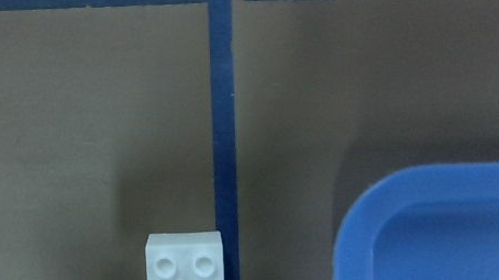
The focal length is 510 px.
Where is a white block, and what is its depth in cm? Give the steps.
Location: (185, 261)
Edges: (148, 278), (223, 274)
Size in pixels = √((223 - 148)² + (278 - 274)²) = 75 px
Real size ≈ 3.2 cm
Distance from the camera = focal length × real size / size in pixels = 510 × 3.2 / 75 = 21.8 cm
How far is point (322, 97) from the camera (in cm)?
22.1
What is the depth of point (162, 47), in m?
0.220
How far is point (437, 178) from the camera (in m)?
0.197
